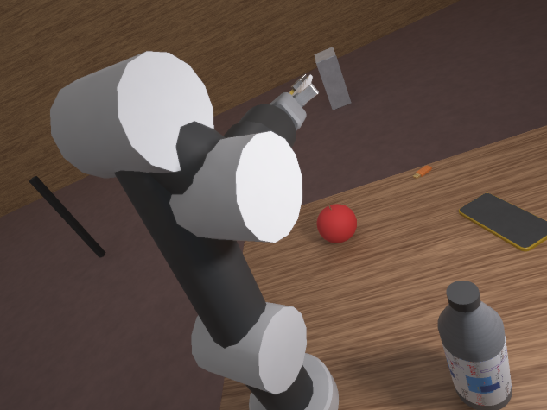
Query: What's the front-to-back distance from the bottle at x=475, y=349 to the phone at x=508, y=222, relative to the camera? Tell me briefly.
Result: Roughly 25.7 centimeters farther from the camera.
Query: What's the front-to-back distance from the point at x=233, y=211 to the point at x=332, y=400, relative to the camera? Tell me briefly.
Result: Roughly 20.4 centimeters farther from the camera.
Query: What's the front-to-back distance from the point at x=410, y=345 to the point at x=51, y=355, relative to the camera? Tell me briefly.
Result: Roughly 138.0 centimeters farther from the camera.
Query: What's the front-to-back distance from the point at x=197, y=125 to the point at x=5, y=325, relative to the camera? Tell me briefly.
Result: Roughly 201.9 centimeters farther from the camera.
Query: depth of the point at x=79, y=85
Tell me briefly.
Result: About 31.7 centimeters.
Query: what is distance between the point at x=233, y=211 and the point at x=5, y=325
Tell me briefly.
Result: Just about 270.1 centimeters.
